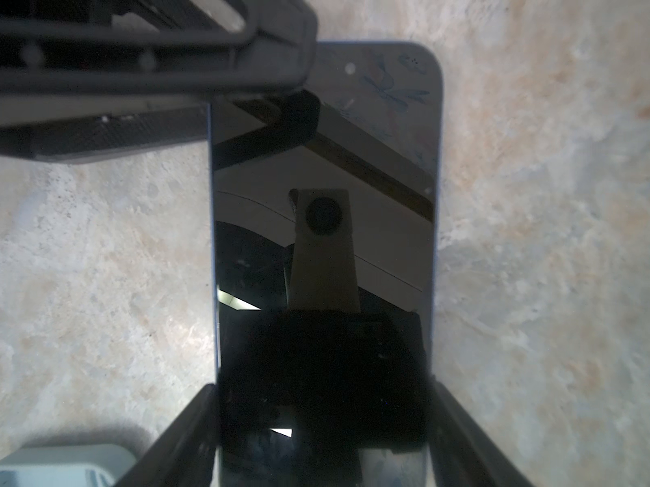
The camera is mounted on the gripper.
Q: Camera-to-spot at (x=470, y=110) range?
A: Approximately 90mm.
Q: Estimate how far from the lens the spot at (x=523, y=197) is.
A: Approximately 90mm.
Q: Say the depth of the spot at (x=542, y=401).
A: Approximately 93mm.
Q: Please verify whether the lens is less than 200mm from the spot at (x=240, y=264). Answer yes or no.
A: Yes.
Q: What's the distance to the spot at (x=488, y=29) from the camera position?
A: Approximately 88mm.
